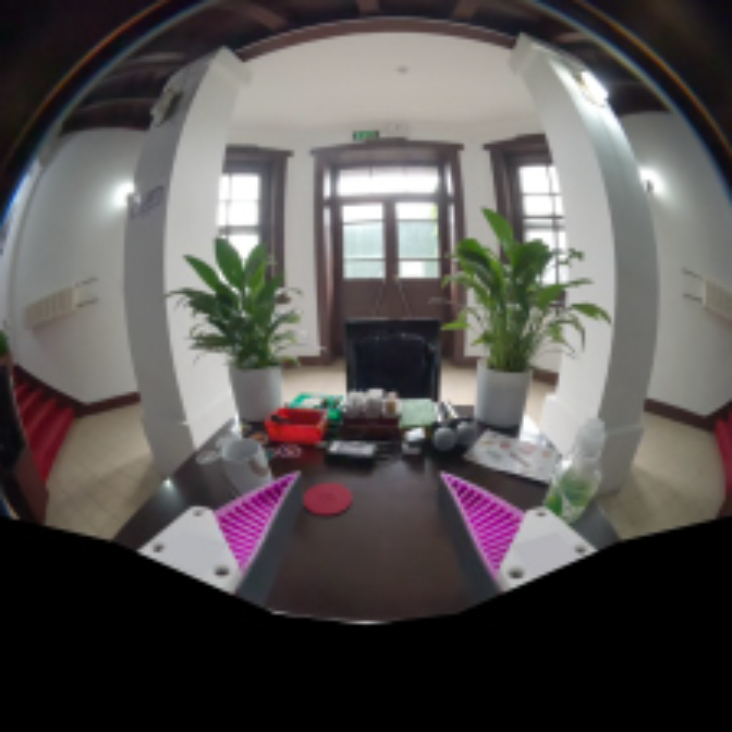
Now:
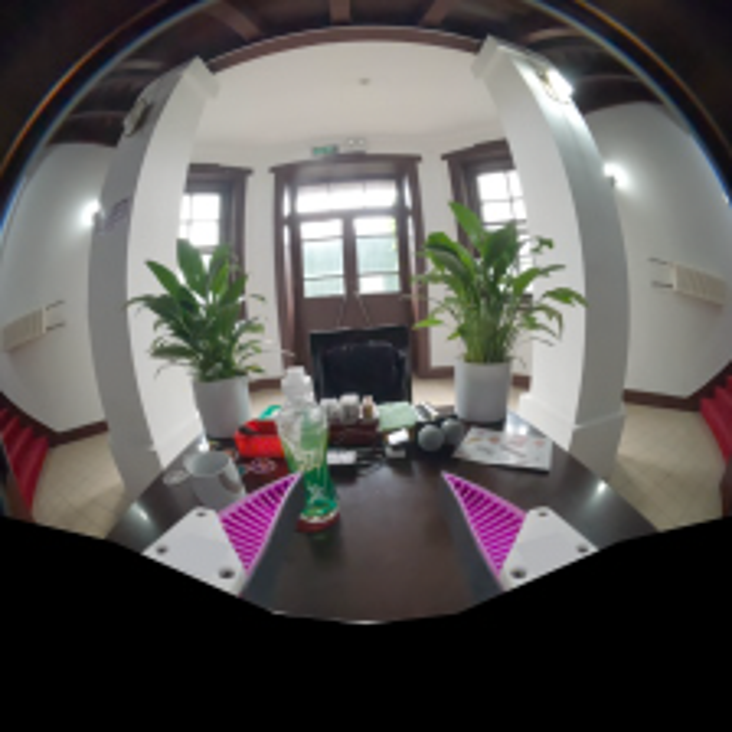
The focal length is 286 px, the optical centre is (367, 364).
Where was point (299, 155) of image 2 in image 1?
[339, 138]
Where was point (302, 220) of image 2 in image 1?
[343, 203]
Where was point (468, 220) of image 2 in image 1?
[501, 226]
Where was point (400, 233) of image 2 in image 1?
[441, 220]
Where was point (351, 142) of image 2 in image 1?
[392, 127]
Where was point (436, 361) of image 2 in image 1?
[469, 350]
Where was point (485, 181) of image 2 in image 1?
[527, 173]
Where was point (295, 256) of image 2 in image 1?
[336, 238]
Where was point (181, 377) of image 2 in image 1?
[217, 356]
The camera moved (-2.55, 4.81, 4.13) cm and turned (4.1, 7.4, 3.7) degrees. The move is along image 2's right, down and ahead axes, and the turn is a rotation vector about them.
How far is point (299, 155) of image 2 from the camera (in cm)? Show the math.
Same point in image 1: (339, 138)
Lens distortion: too large to triangulate
Estimated depth: about 283.3 cm
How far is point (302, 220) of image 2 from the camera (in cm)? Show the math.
Same point in image 1: (343, 203)
Lens distortion: too large to triangulate
Estimated depth: about 338.4 cm
